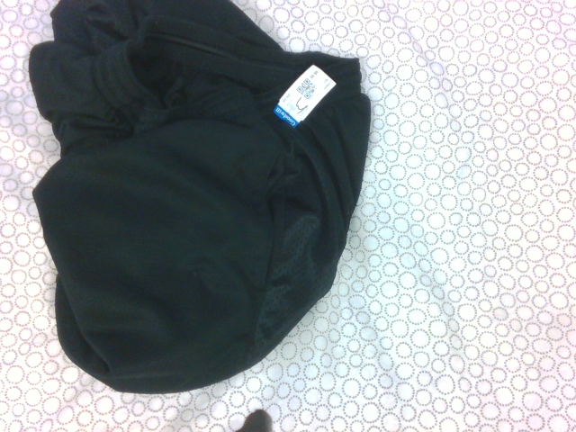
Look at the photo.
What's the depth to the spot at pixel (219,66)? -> 50.6 centimetres.
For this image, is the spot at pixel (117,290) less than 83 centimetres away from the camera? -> Yes.
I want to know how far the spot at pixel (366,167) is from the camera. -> 53.8 centimetres.
